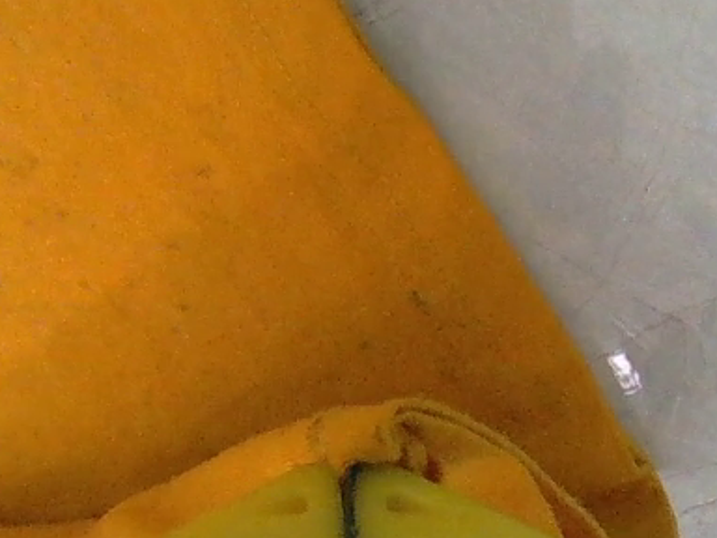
Looking at this photo, what's the depth of the hem at column 383, row 438? [centimetres] -> 8.7 cm
Let me know the depth of the spot at column 71, row 365. [centimetres] -> 15.4 cm
Compared with the spot at column 641, row 324, is the spot at column 17, row 434 closer to the camera? Reply YES or NO. -> NO
What distance is the spot at column 381, row 353 from the camera at? [centimetres] -> 14.1 cm
Estimate how far from the lens the spot at column 596, row 501 is. [centimetres] -> 14.3 cm
In this picture, how far from the camera is the spot at column 658, row 520? [centimetres] -> 14.1 cm
